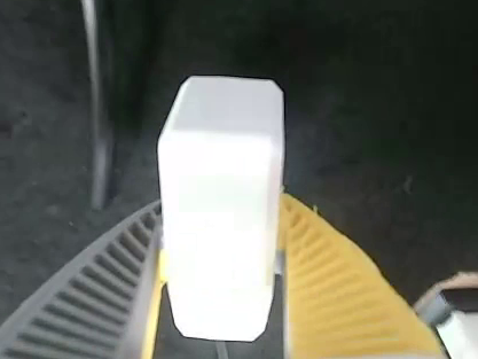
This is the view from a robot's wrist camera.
Query: Measure the white socket block at 222,139 for me, longest side. (in m) No need to be exact.
Result: 0.06 m, roughly.
Query: Give me the range from the camera to the white socket block at 222,139. (in m) No need to be exact.
Result: Roughly 0.09 m from the viewpoint.
Query: What would you say the width of the white socket block at 222,139 is? (in m) No need to be exact.
Result: Best guess: 0.02 m.
